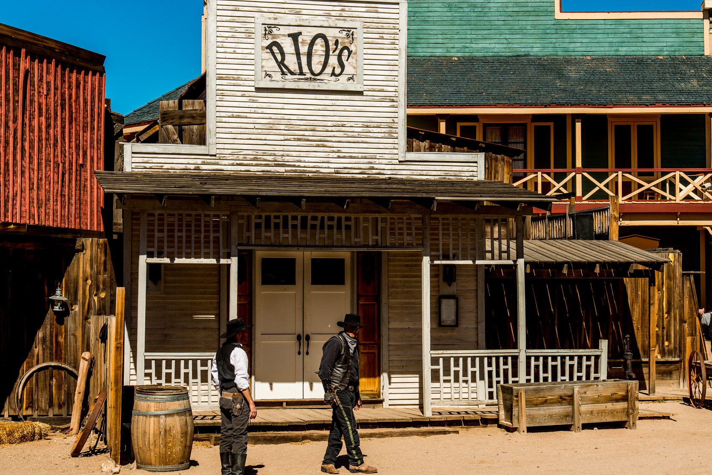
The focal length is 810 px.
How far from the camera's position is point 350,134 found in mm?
12284

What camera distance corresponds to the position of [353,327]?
346 inches

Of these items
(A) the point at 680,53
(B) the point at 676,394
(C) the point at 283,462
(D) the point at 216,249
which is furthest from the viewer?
(A) the point at 680,53

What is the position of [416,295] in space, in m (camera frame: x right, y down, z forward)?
(0.91, 0.87, 12.16)

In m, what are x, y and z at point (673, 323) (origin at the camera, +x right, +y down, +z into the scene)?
(5.62, 1.52, 14.39)

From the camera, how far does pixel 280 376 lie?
11834mm

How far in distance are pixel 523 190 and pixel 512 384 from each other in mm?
2698

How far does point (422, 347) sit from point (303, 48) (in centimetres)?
481

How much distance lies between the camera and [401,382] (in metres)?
12.0

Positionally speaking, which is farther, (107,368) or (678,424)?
(678,424)

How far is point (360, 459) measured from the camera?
868 cm

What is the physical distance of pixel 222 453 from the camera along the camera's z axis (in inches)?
321

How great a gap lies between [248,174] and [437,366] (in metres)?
3.89

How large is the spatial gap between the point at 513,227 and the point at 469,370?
419cm

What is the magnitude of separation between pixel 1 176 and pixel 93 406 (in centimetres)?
403

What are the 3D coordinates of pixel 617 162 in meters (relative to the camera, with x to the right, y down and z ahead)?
(7.30, -2.09, 22.59)

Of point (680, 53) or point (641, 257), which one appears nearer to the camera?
point (641, 257)

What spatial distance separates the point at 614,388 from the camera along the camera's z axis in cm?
1113

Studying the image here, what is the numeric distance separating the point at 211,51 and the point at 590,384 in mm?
7225

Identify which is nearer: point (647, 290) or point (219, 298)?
point (219, 298)

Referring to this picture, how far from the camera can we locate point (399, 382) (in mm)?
11972

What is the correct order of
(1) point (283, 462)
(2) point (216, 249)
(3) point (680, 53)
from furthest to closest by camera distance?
(3) point (680, 53)
(2) point (216, 249)
(1) point (283, 462)

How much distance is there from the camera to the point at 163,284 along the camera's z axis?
11.6 metres
